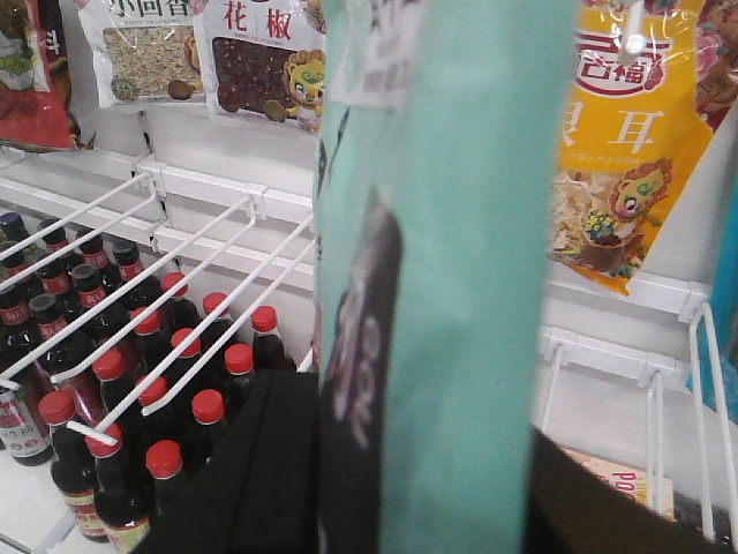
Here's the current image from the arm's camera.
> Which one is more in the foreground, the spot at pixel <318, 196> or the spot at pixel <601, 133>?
the spot at pixel <318, 196>
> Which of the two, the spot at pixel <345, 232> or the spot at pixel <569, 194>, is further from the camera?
the spot at pixel <569, 194>
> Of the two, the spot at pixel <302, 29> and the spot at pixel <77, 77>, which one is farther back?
the spot at pixel <77, 77>
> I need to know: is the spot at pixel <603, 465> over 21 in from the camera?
yep
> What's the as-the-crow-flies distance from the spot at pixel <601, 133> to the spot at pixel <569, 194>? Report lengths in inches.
2.2 in
